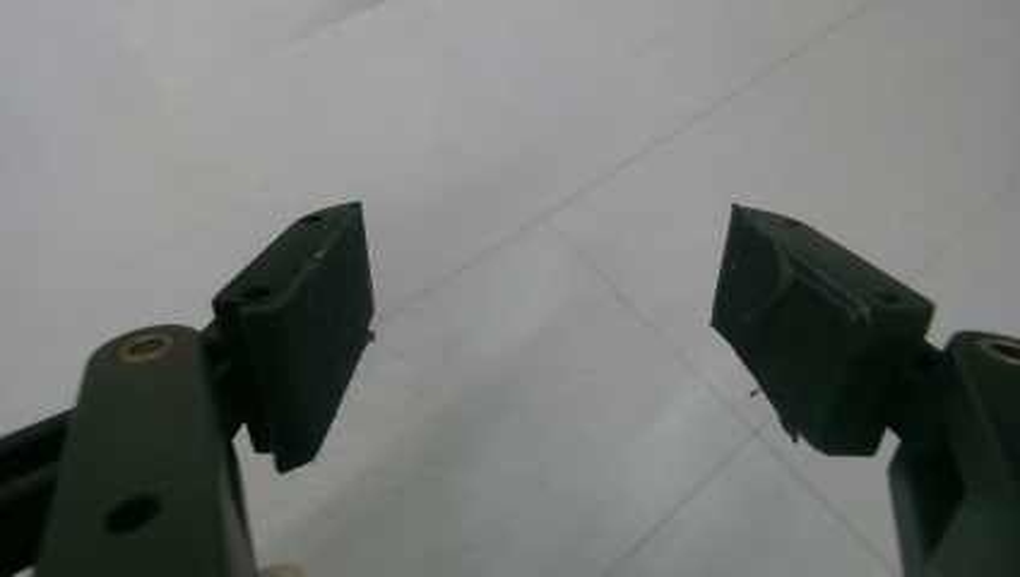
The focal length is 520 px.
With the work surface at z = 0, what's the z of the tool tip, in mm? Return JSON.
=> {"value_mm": 52}
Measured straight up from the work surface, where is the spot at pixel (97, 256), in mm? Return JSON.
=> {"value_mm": 0}
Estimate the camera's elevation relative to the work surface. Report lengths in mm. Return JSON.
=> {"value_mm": 145}
